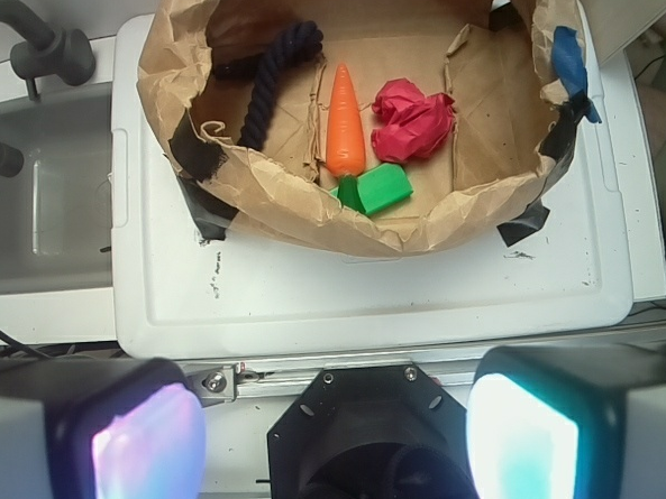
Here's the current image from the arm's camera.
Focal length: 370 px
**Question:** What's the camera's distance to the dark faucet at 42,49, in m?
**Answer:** Around 0.267 m

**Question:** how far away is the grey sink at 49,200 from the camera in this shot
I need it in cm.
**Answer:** Around 35.1 cm

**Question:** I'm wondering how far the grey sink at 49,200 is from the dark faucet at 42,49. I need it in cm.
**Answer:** Around 14.8 cm

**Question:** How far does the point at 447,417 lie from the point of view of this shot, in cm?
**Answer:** Around 24.9 cm

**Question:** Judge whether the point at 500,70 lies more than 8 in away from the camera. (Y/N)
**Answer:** Y

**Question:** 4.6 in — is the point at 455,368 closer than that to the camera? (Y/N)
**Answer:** N

